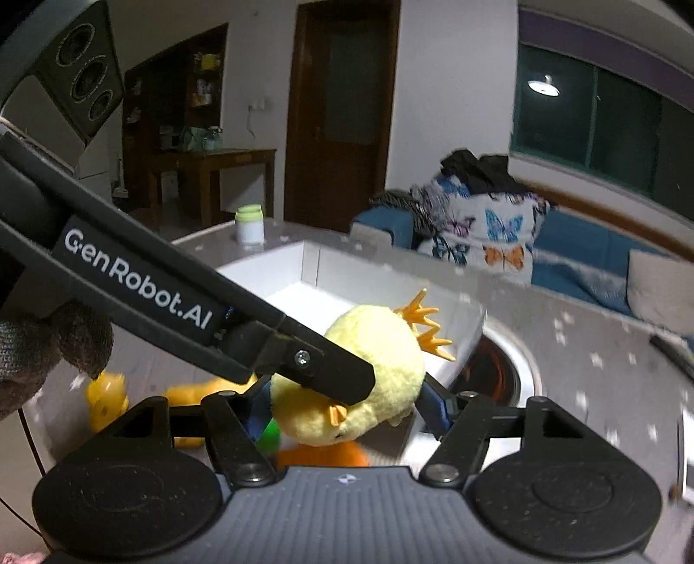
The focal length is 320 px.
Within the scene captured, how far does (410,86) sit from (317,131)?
0.91 meters

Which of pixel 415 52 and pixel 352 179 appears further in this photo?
pixel 352 179

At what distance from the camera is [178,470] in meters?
0.05

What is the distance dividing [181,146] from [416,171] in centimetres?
179.1

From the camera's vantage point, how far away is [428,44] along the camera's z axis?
155.7cm

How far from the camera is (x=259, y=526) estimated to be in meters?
0.04

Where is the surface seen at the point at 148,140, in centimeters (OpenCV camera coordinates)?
(-248.5, -199.0, 310.6)

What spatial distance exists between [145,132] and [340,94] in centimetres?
271.5

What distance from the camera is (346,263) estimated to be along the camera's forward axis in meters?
0.44

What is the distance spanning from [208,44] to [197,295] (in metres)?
3.63

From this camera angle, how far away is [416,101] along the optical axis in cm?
177.3

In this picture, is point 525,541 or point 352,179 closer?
point 525,541

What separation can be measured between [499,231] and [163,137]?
3.89 metres

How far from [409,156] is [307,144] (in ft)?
2.95

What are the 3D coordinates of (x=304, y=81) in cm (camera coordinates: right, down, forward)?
(-33.0, -168.8, 206.2)

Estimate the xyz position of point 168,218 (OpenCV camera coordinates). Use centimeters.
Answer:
(-200.5, -91.5, 316.0)

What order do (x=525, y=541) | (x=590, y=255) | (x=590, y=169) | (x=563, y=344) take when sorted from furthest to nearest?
1. (x=590, y=169)
2. (x=590, y=255)
3. (x=563, y=344)
4. (x=525, y=541)

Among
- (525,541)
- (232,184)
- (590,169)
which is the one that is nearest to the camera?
(525,541)

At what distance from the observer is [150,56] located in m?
2.56

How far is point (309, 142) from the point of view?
237.1cm

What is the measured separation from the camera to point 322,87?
7.217ft

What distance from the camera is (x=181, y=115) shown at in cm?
290.8

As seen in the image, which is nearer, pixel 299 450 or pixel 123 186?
pixel 299 450
